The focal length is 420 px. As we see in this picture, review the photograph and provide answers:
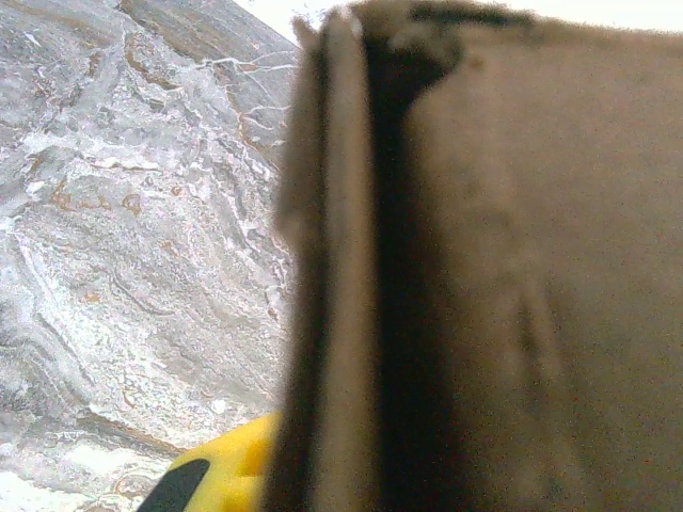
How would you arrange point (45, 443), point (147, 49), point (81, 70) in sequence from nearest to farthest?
point (45, 443) → point (81, 70) → point (147, 49)

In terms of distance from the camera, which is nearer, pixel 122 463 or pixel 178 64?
pixel 122 463

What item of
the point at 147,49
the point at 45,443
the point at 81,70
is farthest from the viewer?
the point at 147,49

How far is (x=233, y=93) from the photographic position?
0.375 meters

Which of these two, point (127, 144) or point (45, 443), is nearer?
point (45, 443)

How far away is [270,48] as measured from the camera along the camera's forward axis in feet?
1.321

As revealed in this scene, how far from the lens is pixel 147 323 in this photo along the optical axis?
1.003 ft

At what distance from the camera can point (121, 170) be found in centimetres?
31.7

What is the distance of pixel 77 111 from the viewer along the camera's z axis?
1.017 feet

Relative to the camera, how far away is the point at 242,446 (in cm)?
6.8

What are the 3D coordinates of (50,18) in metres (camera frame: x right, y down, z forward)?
(-0.224, -0.180, 0.314)

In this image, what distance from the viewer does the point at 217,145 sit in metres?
0.358

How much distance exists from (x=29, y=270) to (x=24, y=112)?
0.114m

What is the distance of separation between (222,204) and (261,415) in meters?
0.175

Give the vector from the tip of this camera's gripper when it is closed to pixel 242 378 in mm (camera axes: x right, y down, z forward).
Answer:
(-84, 61, 238)

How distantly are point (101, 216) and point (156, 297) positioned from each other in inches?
2.79

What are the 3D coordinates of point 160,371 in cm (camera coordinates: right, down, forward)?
(-13.6, 8.4, 30.3)

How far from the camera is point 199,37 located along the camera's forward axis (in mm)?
369

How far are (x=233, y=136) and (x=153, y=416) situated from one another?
23.4 cm

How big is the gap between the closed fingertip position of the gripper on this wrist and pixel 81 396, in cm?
26.3

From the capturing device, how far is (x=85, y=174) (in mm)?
305

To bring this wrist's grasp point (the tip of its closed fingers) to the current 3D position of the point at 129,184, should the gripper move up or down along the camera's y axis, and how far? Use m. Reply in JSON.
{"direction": "up", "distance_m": 0.091}

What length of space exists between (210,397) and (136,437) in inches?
2.17

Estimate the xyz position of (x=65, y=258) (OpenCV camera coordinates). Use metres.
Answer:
(-0.196, 0.001, 0.288)

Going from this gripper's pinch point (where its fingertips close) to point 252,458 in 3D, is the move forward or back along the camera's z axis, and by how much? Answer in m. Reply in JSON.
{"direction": "back", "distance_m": 0.025}

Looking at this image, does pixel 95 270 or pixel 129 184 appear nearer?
pixel 95 270

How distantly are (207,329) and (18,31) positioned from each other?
10.10 inches
